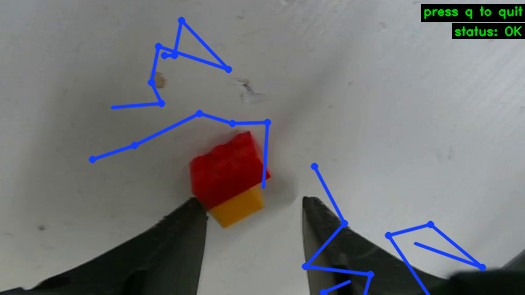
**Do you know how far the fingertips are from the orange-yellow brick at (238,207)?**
1.6 cm

